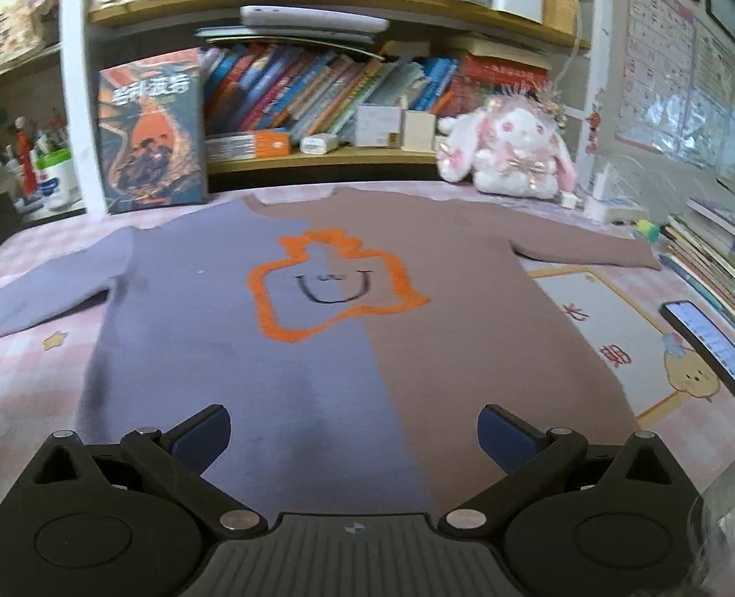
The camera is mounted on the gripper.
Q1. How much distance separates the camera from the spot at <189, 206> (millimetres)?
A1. approximately 499 millimetres

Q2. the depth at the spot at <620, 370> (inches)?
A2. approximately 10.5 inches

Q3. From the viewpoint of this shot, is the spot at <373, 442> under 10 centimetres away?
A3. no

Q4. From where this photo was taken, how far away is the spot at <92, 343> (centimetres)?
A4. approximately 25.6 centimetres

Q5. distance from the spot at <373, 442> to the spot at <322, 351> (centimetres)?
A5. approximately 7.1 centimetres

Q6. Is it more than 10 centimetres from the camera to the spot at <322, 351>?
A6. yes

